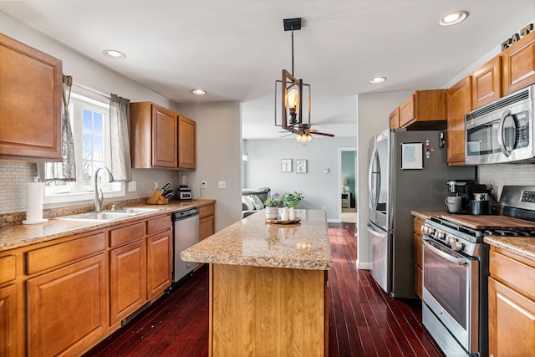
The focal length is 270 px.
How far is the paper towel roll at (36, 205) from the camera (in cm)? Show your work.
Opposite edges: (31, 182), (35, 224)
True span ≈ 29.6 cm
Span in the image = √((35 − 31)² + (224 − 182)²) = 42 px
Distance from the camera = focal length × true span ÷ span in the image = 270 × 29.6 ÷ 42 = 190.3 cm
